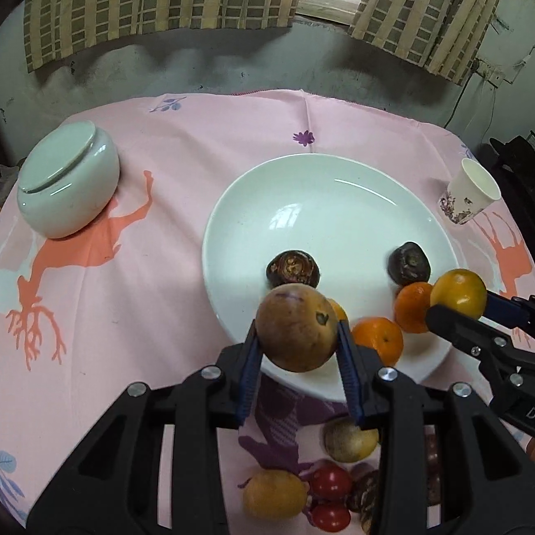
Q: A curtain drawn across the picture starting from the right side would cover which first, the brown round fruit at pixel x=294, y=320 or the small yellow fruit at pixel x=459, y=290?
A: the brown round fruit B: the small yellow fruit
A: B
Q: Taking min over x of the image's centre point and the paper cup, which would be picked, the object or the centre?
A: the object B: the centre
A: B
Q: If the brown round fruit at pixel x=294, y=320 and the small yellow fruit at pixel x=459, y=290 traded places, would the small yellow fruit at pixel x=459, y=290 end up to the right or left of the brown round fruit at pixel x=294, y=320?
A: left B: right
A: A
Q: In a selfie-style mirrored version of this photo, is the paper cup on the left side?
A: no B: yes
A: B
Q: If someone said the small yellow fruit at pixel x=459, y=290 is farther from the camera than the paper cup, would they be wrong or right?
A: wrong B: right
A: A
